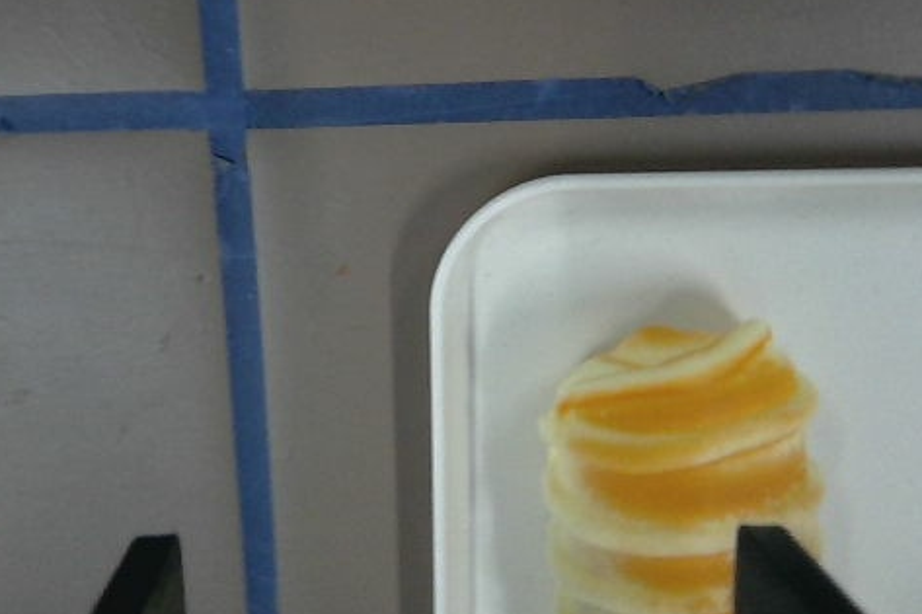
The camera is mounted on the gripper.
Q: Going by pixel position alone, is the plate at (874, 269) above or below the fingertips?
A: above
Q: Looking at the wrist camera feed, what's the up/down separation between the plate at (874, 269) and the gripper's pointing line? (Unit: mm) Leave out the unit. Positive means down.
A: -37
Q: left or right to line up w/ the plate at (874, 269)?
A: right
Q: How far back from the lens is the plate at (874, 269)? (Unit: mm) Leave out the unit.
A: 233
